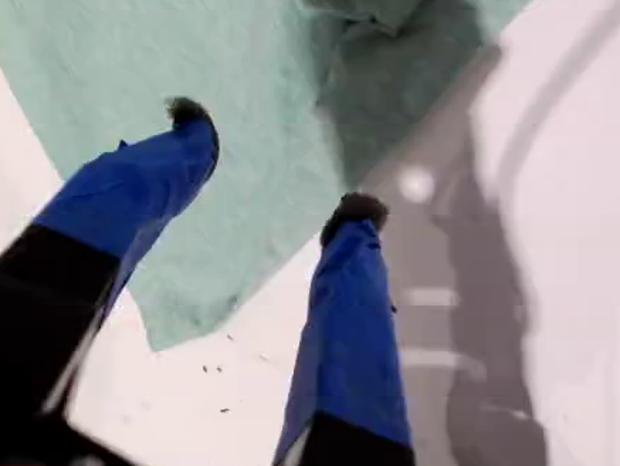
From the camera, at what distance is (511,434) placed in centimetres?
28.2

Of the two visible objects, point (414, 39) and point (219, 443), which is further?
point (219, 443)

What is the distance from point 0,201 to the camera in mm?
366

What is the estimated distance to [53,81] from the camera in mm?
323

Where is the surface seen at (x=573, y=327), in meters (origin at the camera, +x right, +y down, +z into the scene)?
(0.097, 0.035, 0.254)

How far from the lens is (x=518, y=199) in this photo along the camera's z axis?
24.4 centimetres

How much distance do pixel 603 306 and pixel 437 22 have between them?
115 millimetres

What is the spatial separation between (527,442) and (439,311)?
6.5cm

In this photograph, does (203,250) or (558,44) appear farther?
(203,250)

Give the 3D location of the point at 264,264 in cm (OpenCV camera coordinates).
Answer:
(-2.0, 1.4, 30.4)

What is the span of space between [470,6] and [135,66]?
0.146m

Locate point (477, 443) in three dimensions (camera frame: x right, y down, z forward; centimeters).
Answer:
(7.1, 9.0, 29.2)

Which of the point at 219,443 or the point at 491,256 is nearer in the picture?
the point at 491,256

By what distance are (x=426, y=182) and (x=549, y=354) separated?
0.081m

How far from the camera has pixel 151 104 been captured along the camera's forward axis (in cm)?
30.5

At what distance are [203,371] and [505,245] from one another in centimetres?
16.5

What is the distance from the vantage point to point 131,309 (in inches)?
13.68

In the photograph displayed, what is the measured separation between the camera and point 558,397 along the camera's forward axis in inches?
10.49

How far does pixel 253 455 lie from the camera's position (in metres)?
0.347

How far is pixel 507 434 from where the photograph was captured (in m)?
0.283

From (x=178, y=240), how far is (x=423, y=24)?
0.481ft
